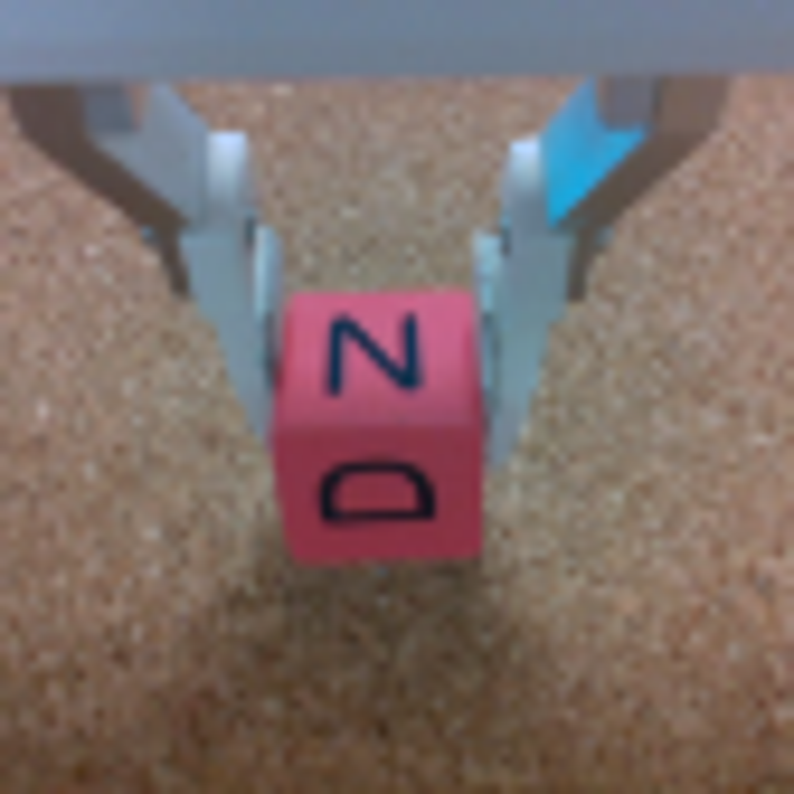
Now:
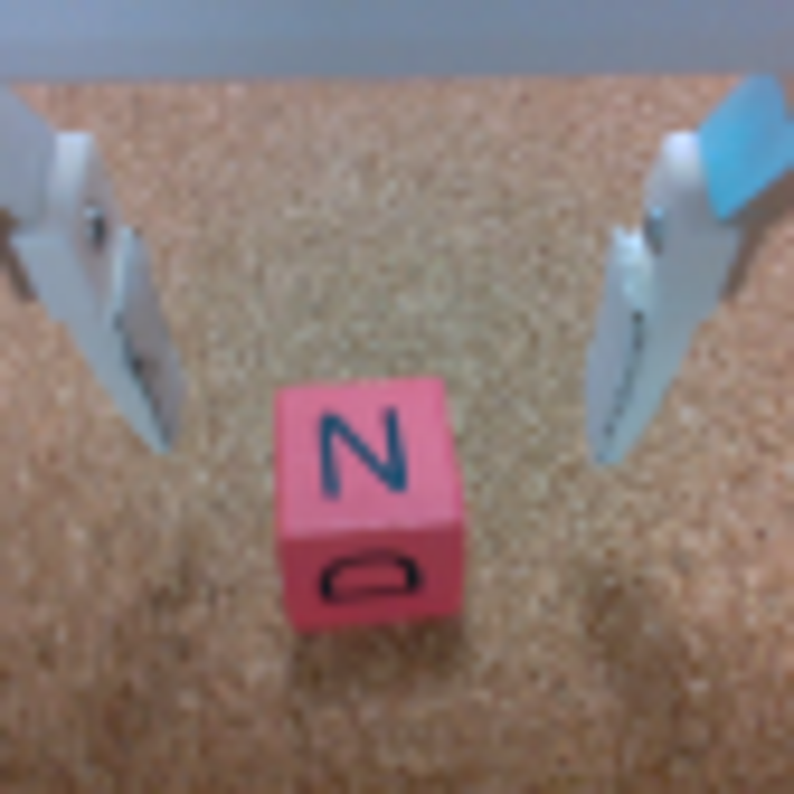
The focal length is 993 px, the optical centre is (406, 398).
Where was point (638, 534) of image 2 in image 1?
[716, 554]
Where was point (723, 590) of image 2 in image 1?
out of view
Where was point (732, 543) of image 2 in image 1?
out of view
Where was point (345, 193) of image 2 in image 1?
[408, 201]
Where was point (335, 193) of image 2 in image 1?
[399, 201]
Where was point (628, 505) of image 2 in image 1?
[704, 524]
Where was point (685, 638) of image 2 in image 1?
[770, 663]
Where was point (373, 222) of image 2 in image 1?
[437, 231]
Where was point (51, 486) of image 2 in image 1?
[122, 482]
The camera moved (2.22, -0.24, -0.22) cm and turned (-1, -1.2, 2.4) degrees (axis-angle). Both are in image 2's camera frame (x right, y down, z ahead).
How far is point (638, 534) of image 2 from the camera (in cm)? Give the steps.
Match in image 1: (716, 554)
Lens distortion: small
Corrected for the turn = (716, 554) rotated by (1, 1.2, -2.4) degrees = (744, 524)
Disparity in x = 744 − 638 = 106 px
Pixels from centre = 744 − 406 = 338 px
Depth = (focal length × move right − pixels from centre × move ahead) ÷ disparity = (993 × 2.22 − 338 × (-0.22)) ÷ 106 = (2204.46 − (-74.36)) ÷ 106 = 2278.82 ÷ 106 = 21.5 cm
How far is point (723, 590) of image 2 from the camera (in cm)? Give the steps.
Match in image 1: out of view, so can't triangulate
Estimated depth ≈ 21.0 cm
